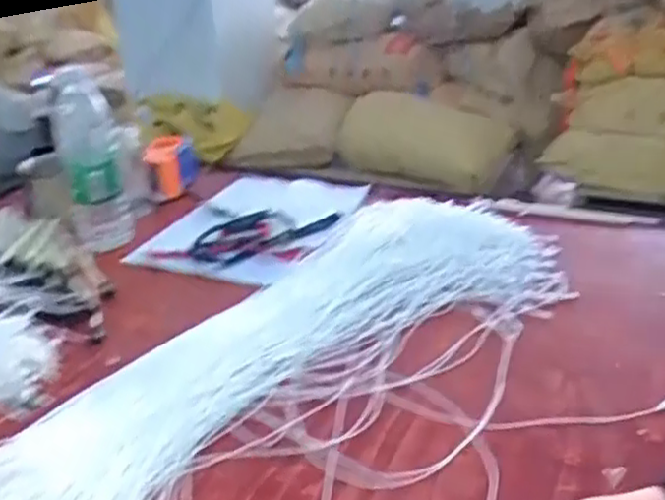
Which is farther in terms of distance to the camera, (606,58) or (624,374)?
(606,58)

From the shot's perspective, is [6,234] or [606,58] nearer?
[6,234]

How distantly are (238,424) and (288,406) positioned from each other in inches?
1.67

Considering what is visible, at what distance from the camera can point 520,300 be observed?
2.273 feet

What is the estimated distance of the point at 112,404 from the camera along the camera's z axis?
0.55 meters

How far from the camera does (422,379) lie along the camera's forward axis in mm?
592

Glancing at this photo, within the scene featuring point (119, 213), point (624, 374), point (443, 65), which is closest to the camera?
point (624, 374)

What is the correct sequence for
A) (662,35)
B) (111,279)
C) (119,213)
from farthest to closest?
(662,35) → (119,213) → (111,279)

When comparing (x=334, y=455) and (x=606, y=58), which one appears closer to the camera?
(x=334, y=455)

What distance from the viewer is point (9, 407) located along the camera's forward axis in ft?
1.50

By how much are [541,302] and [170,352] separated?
357 millimetres

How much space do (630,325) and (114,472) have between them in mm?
477

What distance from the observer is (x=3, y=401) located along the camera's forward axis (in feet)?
1.49

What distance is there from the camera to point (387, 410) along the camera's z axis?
0.56 meters

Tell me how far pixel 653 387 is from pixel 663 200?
182.5 cm

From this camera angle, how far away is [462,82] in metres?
2.75

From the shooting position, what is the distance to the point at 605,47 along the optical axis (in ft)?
6.64

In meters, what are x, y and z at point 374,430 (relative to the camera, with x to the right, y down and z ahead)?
(0.032, 0.138, 0.539)

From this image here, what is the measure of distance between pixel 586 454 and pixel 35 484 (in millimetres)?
382

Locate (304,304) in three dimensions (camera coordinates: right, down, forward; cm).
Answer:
(-2.8, 5.4, 69.4)

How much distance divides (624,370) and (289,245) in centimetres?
38.9

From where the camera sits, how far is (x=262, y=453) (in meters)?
0.52

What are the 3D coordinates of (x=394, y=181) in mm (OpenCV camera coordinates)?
(231, -253, 2612)
